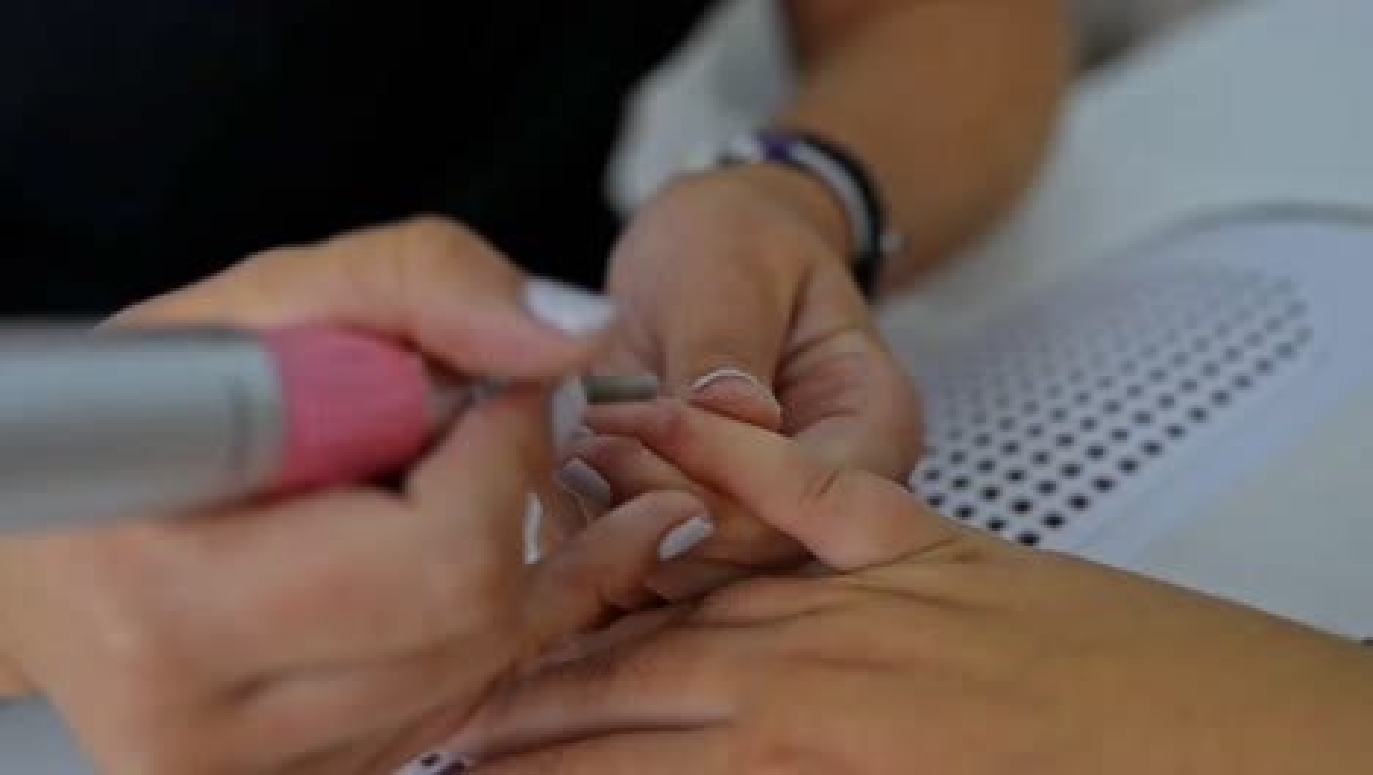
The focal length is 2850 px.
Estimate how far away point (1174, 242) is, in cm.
71.6
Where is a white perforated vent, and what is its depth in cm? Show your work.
Location: (1098, 394)
Endpoints: (913, 485), (1301, 295)
Apparent size = sqrt((1301 - 913)**2 + (485 - 295)**2) = 432 px
Real size ~ 9.5 cm
Depth = focal length * real size / apparent size = 2850 * 9.5 / 432 = 62.7 cm
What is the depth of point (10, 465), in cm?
36.5
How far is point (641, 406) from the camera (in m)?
0.500
